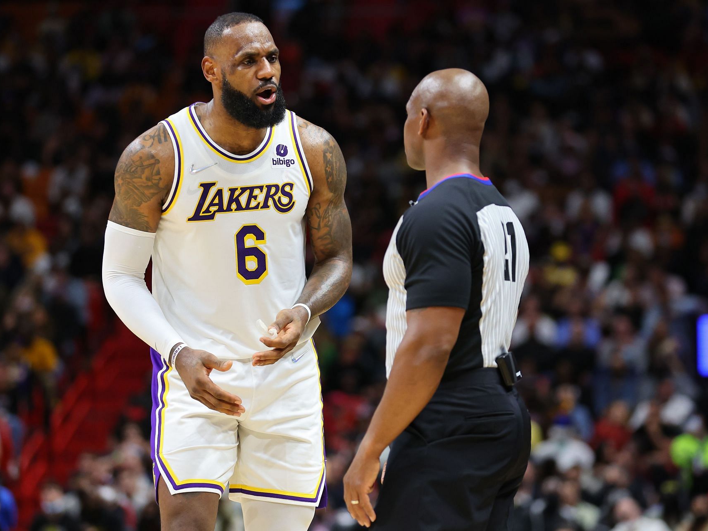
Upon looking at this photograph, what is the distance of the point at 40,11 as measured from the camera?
1661 inches

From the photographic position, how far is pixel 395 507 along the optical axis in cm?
724

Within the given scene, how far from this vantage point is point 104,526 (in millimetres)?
21370

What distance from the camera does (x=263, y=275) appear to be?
8974mm

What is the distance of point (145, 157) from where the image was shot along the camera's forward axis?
8.72 m

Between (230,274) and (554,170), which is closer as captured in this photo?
(230,274)

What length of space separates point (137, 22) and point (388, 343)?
34.1m

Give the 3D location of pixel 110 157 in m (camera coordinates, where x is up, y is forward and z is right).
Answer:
(1.86, 34.50, -4.19)

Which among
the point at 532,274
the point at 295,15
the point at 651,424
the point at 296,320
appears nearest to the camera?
the point at 296,320

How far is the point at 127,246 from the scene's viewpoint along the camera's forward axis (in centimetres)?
889

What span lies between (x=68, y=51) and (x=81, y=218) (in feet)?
25.8

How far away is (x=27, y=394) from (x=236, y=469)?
723 inches

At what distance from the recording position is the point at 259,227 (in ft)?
29.4

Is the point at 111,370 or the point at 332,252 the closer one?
the point at 332,252

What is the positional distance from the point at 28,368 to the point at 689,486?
9.26 m

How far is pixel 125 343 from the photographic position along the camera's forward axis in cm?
3127

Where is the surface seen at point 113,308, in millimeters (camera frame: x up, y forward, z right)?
(-189, 8882, -1064)

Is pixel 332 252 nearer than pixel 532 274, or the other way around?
pixel 332 252

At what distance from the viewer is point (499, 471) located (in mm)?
7368

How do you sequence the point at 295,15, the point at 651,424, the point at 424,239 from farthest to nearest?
1. the point at 295,15
2. the point at 651,424
3. the point at 424,239

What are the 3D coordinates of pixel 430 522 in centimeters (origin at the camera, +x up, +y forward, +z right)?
(-91, 715, 27)

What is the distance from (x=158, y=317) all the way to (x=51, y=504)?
13619 millimetres

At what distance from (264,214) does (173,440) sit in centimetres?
111
